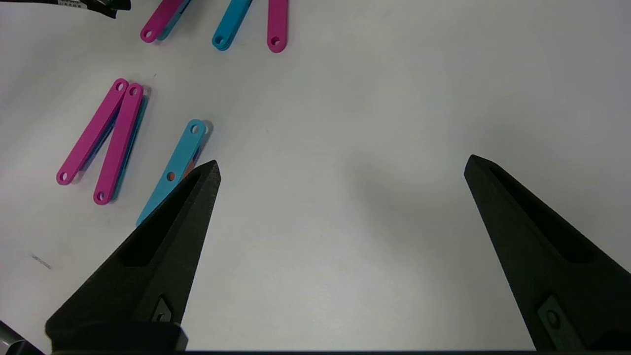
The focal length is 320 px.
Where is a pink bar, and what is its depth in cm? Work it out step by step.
Location: (128, 115)
Endpoints: (100, 204), (137, 83)
Size in pixels = √((137 - 100)² + (204 - 83)²) = 127 px
Actual size ≈ 12.8 cm
Depth = focal length · actual size / size in pixels = 320 · 12.8 / 127 = 32.3 cm
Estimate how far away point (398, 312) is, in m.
0.240
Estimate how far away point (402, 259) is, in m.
0.246
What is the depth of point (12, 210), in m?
0.361
